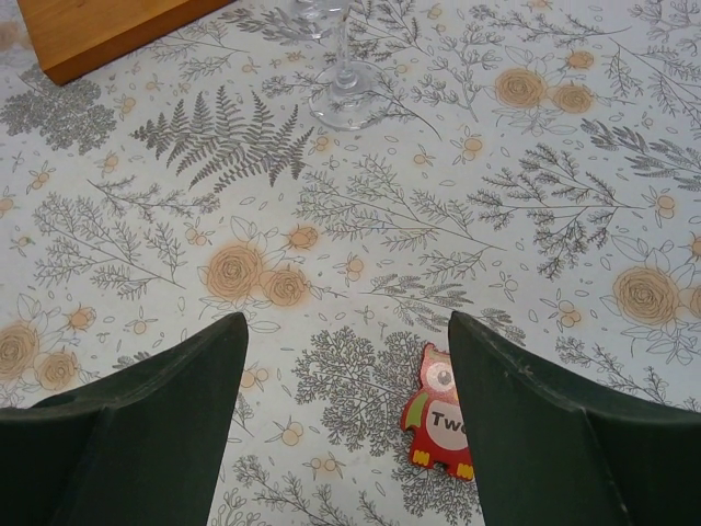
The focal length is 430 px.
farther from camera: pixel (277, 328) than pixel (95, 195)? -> no
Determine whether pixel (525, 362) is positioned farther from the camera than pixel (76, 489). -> yes
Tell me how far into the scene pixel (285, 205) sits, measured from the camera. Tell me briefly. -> The distance between the lens and pixel (285, 205) is 0.33 meters.
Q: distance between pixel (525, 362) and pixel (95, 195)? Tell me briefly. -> The segment joining pixel (525, 362) and pixel (95, 195) has a length of 0.36 meters.
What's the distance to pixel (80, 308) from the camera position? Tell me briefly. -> Pixel (80, 308) appears at a camera distance of 0.32 meters.
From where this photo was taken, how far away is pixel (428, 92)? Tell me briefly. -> Relative to the camera, pixel (428, 92) sits at a depth of 0.35 meters.
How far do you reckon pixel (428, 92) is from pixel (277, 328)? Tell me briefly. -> Pixel (428, 92) and pixel (277, 328) are 0.22 meters apart.
